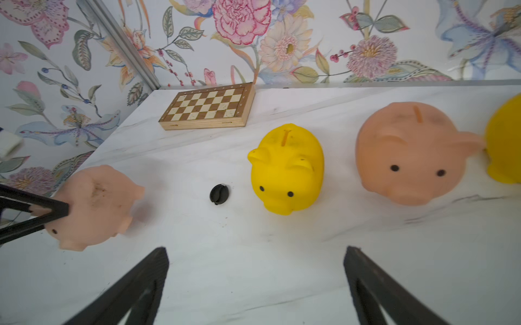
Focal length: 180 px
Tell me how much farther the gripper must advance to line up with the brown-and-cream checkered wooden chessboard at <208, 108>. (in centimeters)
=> Approximately 39.4 cm.
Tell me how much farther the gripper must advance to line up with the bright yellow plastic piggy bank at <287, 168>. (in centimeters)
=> Approximately 12.0 cm.
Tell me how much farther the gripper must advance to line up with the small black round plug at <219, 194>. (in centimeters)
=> Approximately 20.1 cm.
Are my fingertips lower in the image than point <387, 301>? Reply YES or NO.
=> NO.
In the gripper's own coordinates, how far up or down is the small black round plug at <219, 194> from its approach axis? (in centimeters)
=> 11.6 cm down.
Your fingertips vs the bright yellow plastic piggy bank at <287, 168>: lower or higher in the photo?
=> Lower.
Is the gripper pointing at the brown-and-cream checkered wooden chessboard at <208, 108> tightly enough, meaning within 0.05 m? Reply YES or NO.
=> NO.
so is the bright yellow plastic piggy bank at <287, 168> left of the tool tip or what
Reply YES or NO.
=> NO.
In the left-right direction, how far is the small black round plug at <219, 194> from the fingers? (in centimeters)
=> 6.6 cm to the left.
